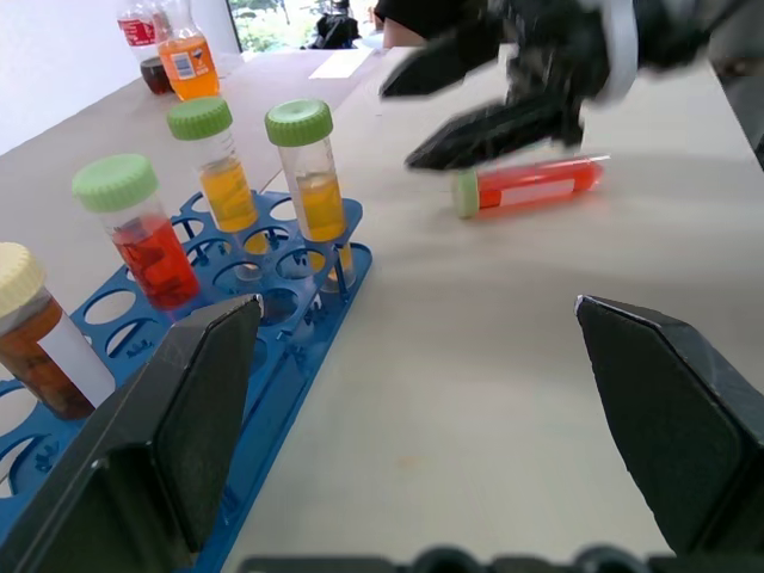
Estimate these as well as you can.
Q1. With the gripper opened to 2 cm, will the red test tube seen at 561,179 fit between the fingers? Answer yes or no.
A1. no

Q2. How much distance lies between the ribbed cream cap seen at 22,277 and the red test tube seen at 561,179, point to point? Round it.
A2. 33 cm

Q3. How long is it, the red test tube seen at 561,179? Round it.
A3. 11 cm

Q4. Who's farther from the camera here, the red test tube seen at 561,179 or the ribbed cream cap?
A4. the red test tube

